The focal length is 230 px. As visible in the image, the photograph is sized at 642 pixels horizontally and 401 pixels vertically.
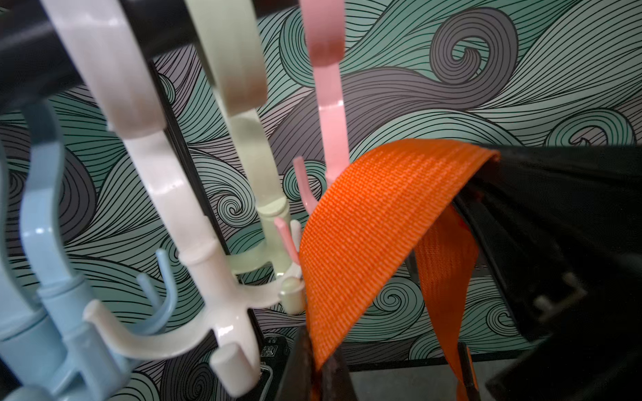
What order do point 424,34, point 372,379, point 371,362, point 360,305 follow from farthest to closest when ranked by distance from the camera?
point 371,362, point 372,379, point 424,34, point 360,305

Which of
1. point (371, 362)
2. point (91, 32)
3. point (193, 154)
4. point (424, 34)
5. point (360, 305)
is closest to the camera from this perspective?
point (91, 32)

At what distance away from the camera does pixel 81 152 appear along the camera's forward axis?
1.244 feet

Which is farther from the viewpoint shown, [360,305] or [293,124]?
[293,124]

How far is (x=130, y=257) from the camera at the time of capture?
42.6 centimetres

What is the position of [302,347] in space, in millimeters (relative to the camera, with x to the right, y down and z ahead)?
(-6, 46, 76)

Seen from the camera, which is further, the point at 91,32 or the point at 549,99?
the point at 549,99

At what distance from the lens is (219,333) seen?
8.4 centimetres

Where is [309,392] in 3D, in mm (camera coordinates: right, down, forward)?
(-3, 49, 62)

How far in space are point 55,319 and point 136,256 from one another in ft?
1.444

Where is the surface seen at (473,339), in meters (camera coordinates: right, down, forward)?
(0.430, 0.367, 0.651)

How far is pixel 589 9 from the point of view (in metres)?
0.444

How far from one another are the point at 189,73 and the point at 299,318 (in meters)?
0.693

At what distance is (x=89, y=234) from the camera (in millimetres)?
367

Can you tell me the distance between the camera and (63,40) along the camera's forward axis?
49 mm

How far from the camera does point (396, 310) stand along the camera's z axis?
663 mm

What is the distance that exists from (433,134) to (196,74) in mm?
566

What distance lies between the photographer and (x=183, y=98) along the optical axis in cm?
56.1

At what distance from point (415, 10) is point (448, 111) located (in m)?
0.200

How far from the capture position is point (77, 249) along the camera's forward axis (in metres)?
0.349

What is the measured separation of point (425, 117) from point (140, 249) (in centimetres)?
65.4

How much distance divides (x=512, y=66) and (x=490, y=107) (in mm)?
76

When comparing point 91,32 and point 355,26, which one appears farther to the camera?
point 355,26
